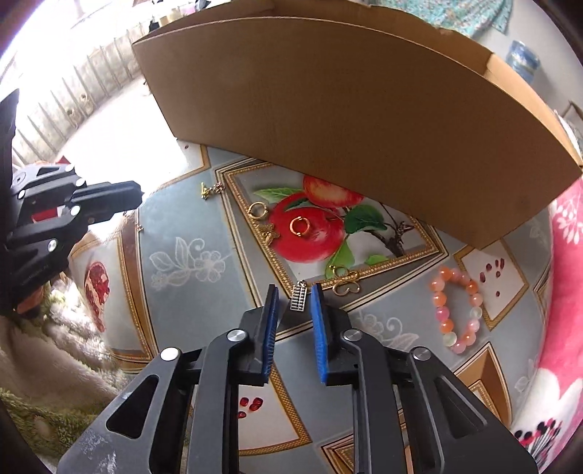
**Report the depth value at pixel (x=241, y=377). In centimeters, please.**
Roughly 6.3 centimeters.

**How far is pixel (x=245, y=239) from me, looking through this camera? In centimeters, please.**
I'd say 14.6 centimeters.

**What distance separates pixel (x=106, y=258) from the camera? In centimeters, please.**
The depth is 13.8 centimeters.

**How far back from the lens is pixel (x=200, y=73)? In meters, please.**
About 0.102 meters.

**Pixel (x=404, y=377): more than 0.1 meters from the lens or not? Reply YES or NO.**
NO

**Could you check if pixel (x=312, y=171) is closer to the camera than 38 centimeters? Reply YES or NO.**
YES

